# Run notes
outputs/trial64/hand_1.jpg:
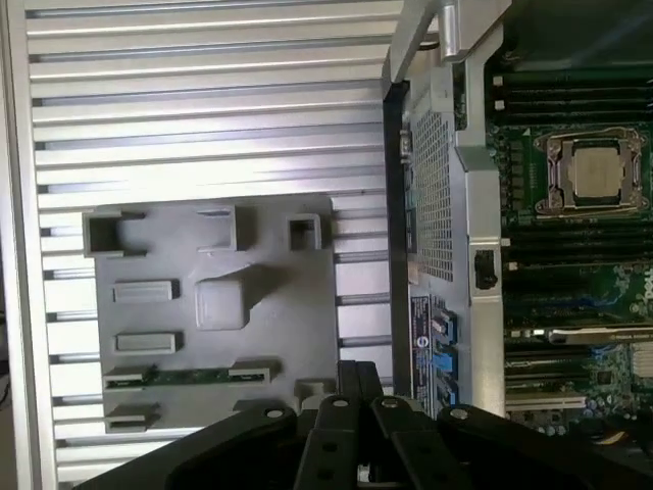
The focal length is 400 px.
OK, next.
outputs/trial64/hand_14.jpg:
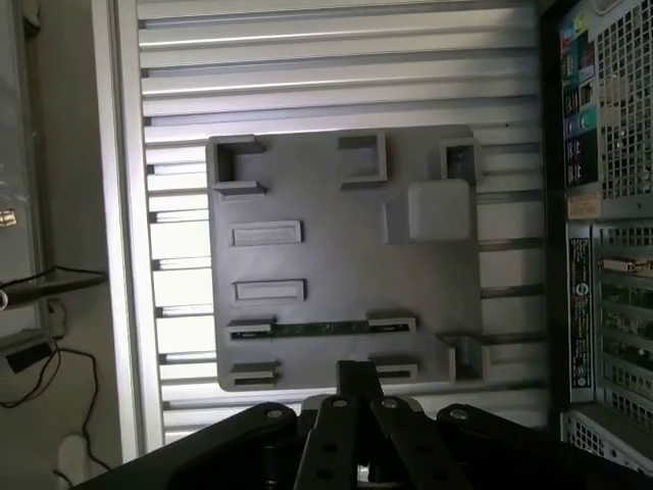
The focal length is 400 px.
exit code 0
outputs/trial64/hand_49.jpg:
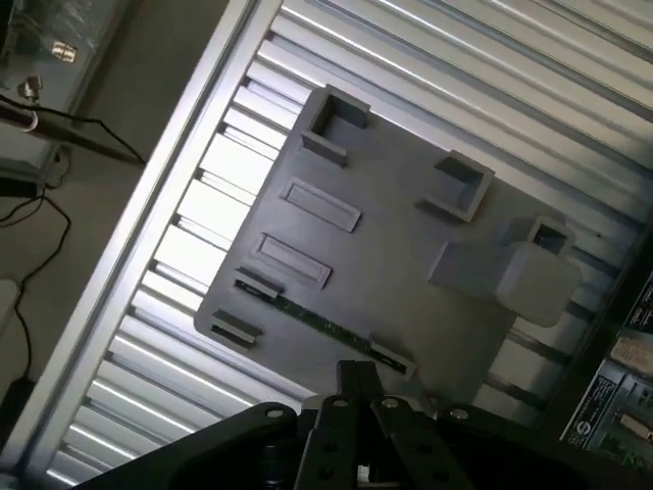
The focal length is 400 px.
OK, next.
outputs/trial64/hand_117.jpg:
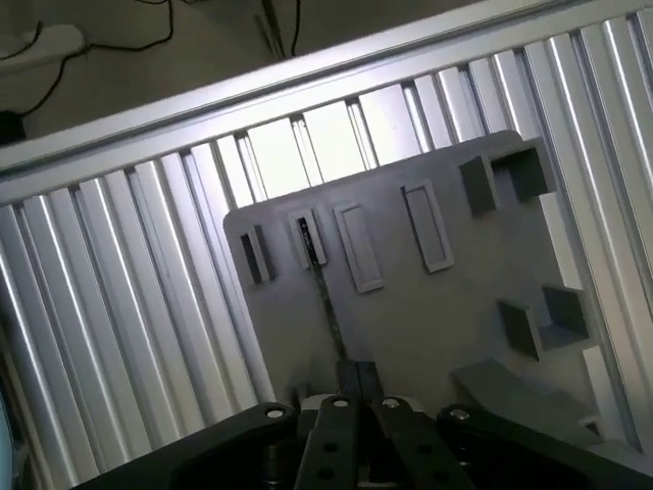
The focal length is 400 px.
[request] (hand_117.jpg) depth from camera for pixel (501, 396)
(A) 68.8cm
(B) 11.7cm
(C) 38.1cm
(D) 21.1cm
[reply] D
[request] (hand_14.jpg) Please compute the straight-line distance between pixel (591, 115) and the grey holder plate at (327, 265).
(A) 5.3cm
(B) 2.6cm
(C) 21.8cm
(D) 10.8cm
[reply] C
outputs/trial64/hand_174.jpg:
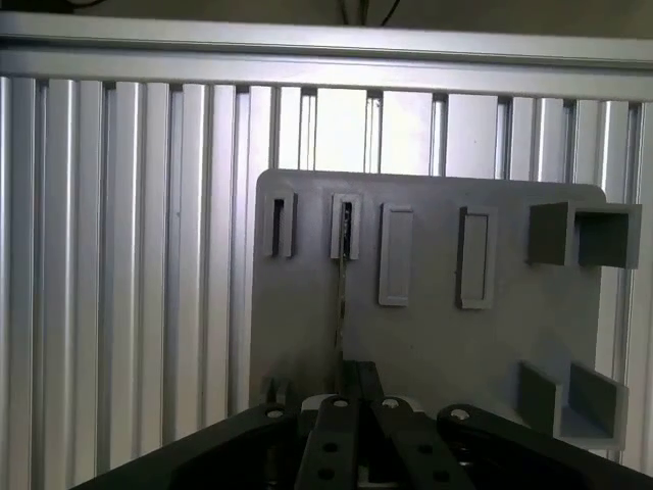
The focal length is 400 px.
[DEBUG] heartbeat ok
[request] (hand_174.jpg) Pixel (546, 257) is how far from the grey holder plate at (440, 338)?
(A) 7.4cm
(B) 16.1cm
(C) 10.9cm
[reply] A
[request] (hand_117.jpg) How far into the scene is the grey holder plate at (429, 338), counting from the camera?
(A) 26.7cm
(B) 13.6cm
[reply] A
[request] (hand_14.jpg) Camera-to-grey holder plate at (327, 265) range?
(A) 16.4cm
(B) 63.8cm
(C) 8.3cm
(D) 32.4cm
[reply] D
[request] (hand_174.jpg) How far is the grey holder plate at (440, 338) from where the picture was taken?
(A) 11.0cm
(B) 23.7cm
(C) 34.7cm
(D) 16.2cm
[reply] B
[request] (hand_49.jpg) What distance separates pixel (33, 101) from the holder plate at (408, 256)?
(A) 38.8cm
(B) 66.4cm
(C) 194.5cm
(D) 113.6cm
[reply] A
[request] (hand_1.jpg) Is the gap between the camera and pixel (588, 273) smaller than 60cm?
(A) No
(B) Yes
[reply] B
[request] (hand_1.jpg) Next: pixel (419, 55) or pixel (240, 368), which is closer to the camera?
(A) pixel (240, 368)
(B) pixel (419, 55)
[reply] B
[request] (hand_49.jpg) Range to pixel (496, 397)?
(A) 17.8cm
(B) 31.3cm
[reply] B
